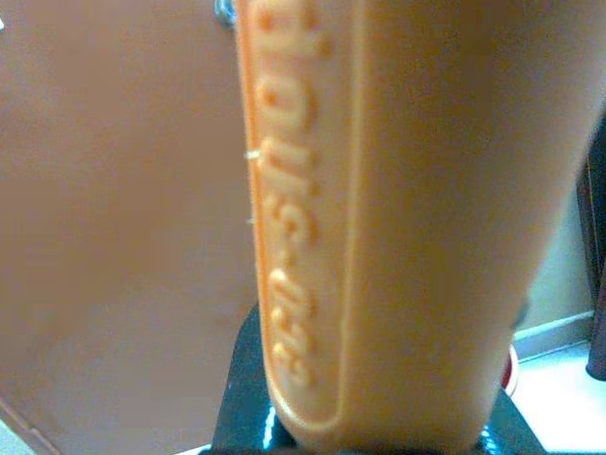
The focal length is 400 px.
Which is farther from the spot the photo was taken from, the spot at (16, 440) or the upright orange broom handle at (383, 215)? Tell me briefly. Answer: The more distant is the spot at (16, 440).
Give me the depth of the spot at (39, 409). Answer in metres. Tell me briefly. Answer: Estimated at 0.818 meters.
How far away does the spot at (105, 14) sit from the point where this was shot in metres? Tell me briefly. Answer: 0.495 meters or so.
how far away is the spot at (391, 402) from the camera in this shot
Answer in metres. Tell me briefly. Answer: Close to 0.061 meters.
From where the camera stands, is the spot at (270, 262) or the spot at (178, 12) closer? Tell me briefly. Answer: Should be the spot at (270, 262).
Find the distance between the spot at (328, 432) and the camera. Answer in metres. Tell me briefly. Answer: Looks like 0.066 meters.
